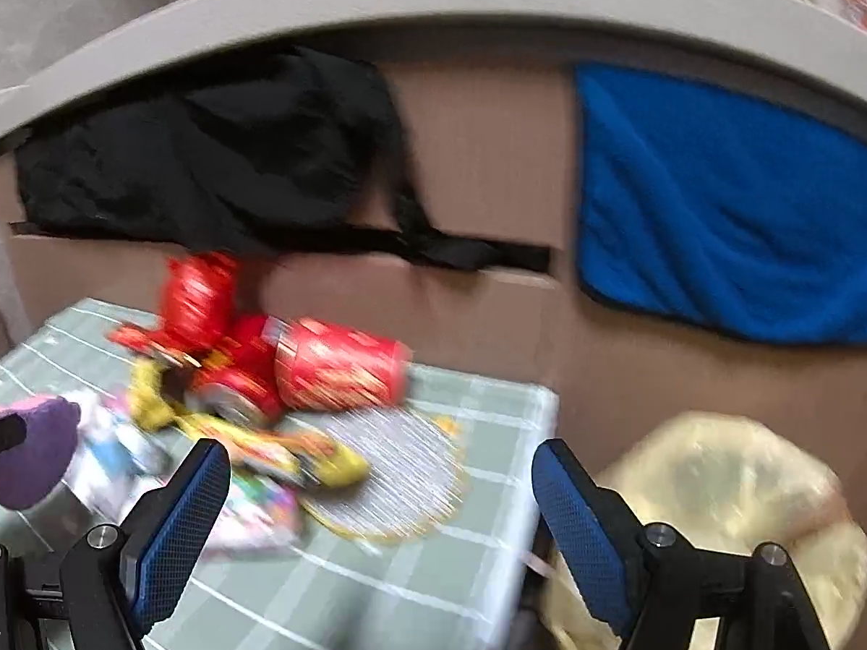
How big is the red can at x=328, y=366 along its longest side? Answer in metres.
0.09
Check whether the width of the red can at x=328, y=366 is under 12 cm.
Yes
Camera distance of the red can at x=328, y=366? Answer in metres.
0.31
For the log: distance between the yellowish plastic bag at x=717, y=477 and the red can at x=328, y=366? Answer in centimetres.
33
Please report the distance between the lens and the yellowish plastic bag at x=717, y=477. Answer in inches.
11
